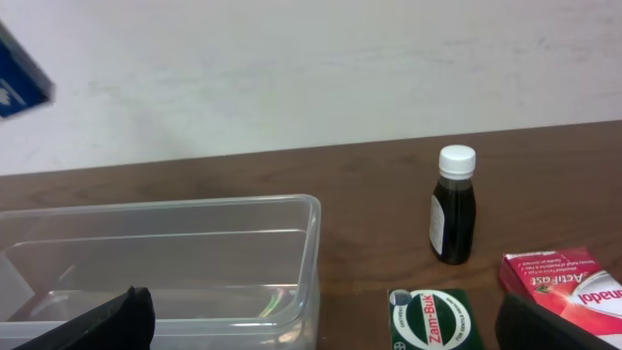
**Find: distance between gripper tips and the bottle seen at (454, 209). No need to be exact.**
around 24 cm

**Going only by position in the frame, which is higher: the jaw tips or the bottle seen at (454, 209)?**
the bottle seen at (454, 209)

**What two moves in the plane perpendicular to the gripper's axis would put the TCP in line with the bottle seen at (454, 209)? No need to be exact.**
11 cm right and 7 cm down

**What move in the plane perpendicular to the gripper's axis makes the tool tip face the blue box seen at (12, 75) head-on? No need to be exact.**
18 cm left and 5 cm up

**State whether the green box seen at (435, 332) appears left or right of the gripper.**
right

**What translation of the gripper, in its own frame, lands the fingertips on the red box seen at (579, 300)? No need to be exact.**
18 cm right, 10 cm down and 12 cm forward

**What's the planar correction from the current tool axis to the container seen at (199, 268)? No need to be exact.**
12 cm left and 14 cm down

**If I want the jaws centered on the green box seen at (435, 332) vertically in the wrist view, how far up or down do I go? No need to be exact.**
12 cm down

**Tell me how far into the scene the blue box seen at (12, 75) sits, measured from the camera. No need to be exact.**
around 20 cm

